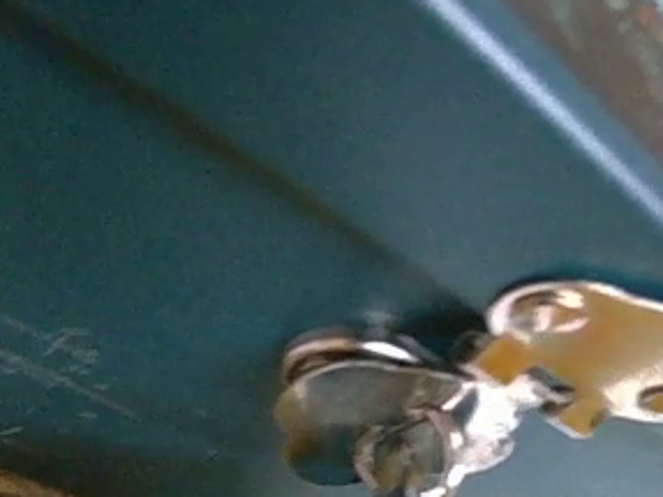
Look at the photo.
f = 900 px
What's the depth of pixel 135,107 in this frame?
A) 0.078 m
B) 0.053 m
C) 0.113 m
D) 0.036 m
B) 0.053 m
What depth would a depth sensor at the camera report for pixel 176,352?
A) 0.074 m
B) 0.119 m
A) 0.074 m
Distance of pixel 176,352 relative to pixel 481,419?
0.025 m.
How far does pixel 114,269 lie from the point of view of this shot?
A) 0.187 m
B) 0.132 m
C) 0.066 m
D) 0.093 m
C) 0.066 m
